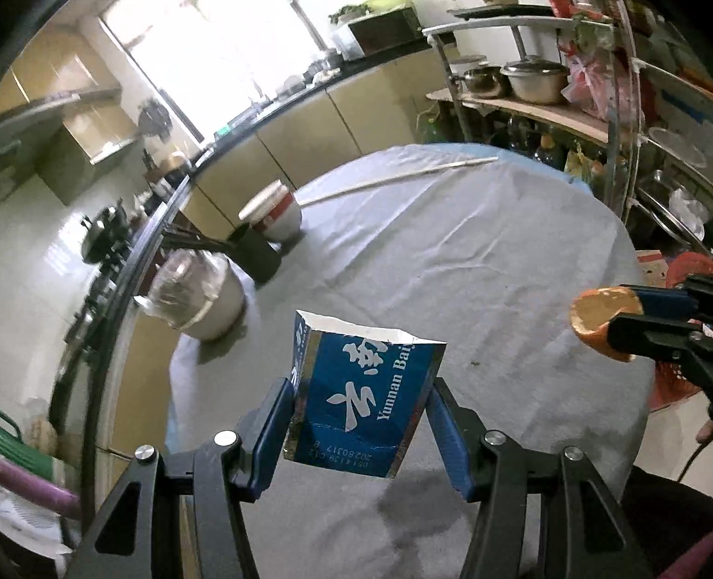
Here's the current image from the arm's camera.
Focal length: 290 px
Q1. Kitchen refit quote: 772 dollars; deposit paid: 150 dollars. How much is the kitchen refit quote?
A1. 772 dollars

Q2. Could you check if the spot at column 304, row 236 is closer to the camera than 0.4 m?
A2. nope

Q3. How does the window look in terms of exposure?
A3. Overexposed and washed out

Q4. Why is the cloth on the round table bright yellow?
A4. The cloth on the table is actually grey, not yellow.

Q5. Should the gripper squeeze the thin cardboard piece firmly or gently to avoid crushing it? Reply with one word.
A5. Gently

Q6. Say the depth of the spot at column 438, row 462. Report lengths in m.
A6. 0.232

Q7. The torn-open blue carton at pixel column 361, row 391 — depth? Report lengths in m.
A7. 0.111

